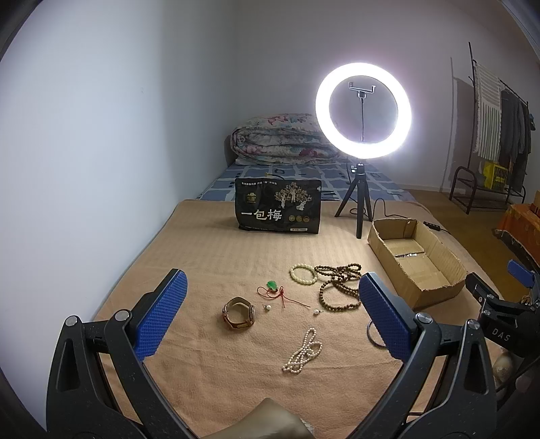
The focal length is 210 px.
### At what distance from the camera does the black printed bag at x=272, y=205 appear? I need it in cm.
55.7 centimetres

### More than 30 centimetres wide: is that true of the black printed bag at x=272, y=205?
no

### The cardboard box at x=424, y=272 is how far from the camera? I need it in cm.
37.4 centimetres

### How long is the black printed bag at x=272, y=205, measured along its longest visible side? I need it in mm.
230 millimetres

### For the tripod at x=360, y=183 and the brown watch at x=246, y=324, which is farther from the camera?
the tripod

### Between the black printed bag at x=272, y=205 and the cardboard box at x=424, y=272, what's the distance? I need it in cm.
43.0 centimetres

